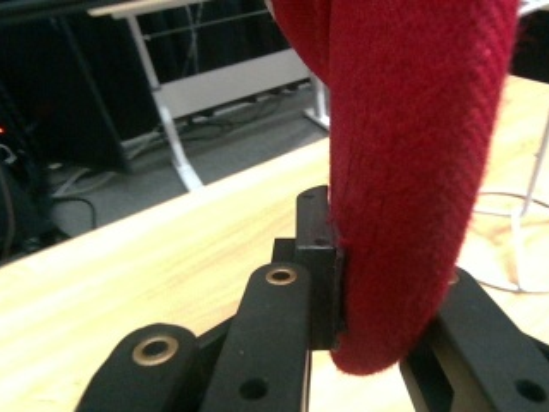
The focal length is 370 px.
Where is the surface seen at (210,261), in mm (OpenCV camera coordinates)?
(-61, 53, 364)

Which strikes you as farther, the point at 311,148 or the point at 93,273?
the point at 311,148

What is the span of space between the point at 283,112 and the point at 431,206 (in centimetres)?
211.5

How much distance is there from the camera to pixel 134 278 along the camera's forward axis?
1.191ft

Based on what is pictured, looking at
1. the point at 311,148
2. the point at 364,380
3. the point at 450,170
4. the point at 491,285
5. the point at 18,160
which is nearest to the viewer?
the point at 450,170

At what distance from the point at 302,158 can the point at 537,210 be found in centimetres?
27.5

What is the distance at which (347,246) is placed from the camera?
7.7 cm

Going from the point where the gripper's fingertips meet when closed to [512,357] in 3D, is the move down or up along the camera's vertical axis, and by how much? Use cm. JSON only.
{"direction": "down", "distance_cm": 2.1}

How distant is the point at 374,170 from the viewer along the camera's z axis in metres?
0.06

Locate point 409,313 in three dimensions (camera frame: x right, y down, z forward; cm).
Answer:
(2.5, 2.0, 6.7)

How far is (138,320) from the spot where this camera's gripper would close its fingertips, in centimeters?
26.6

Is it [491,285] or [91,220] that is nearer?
[491,285]

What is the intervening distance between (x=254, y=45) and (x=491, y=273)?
1.87 meters

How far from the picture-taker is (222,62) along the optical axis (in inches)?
73.80

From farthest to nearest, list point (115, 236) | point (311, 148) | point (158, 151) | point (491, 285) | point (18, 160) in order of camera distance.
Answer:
point (158, 151), point (18, 160), point (311, 148), point (115, 236), point (491, 285)

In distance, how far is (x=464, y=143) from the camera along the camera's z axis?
1.99 inches

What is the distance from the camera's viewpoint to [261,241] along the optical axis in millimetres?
375

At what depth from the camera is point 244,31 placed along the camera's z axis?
6.083 feet

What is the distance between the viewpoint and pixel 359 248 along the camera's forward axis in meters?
0.07

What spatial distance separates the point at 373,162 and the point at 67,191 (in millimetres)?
1974

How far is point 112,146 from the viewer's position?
5.000ft

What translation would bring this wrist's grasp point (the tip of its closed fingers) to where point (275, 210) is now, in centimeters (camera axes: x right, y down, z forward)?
(-1.7, 0.3, 30.3)

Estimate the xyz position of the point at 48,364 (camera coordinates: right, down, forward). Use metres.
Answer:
(-0.173, 0.123, 0.302)

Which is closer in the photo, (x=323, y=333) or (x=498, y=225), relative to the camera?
(x=323, y=333)

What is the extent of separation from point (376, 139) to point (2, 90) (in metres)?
1.98

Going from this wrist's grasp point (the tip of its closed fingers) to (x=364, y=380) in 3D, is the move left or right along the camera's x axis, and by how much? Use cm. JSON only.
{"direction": "right", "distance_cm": 4.2}

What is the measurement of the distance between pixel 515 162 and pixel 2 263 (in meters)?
1.59
